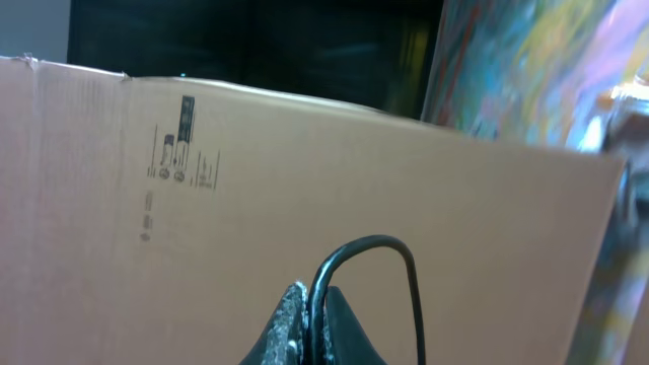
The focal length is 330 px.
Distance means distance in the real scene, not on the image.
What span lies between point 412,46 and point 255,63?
1.011 metres

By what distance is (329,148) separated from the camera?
0.453m

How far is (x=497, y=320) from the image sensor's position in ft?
1.502

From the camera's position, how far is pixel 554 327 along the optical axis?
45.3 cm

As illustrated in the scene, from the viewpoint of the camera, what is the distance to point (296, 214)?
1.538 feet

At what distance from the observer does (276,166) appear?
0.464m

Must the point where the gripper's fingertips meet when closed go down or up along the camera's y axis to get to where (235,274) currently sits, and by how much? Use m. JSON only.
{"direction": "down", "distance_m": 0.104}

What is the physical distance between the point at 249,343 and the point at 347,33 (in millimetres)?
1982

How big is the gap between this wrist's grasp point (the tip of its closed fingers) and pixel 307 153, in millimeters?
370

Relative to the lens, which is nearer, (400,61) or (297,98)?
(297,98)

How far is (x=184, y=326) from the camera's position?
1.647 ft

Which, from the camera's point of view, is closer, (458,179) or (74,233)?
(458,179)

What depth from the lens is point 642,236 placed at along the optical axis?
42.3 centimetres

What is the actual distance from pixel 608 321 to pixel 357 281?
0.347 meters

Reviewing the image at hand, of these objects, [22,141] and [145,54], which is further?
[145,54]

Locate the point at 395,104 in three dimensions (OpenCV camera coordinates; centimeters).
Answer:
(48.0, -49.0, 211.8)

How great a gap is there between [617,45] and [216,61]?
6.933 ft

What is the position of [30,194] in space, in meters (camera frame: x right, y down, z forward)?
(-0.448, 0.020, 0.502)

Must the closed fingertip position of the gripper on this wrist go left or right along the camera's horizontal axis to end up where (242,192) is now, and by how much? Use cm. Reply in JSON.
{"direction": "left", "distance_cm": 11.3}

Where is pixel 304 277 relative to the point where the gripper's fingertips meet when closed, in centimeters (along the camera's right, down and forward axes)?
(-2.4, 10.5, 38.3)

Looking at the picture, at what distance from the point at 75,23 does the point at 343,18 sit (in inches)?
71.91

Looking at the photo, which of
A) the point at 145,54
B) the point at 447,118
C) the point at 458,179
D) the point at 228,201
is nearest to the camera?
the point at 458,179

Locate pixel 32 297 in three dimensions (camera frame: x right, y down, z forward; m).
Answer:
(-0.457, 0.185, 0.516)

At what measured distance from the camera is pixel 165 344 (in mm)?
507

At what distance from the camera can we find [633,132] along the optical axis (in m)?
0.438

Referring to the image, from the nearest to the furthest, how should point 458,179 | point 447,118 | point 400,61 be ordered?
point 458,179 → point 447,118 → point 400,61

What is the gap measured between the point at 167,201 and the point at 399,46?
193.0cm
